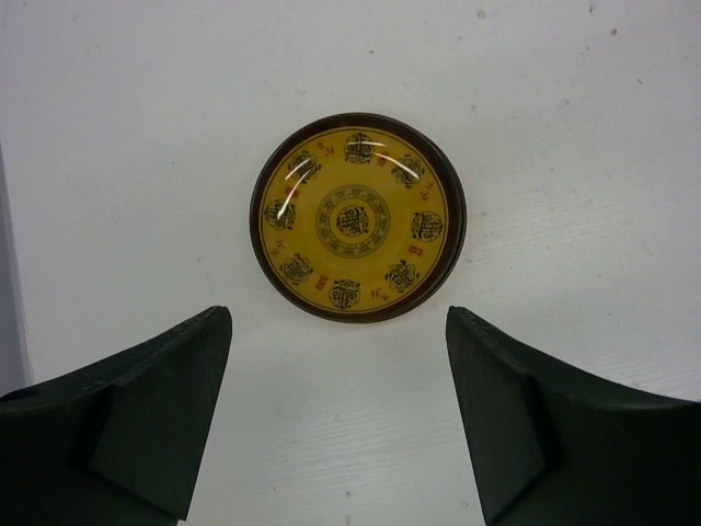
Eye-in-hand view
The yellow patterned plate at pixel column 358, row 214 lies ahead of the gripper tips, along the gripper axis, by 5.7 in.
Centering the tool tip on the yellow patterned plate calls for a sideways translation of 0.4 in to the right.
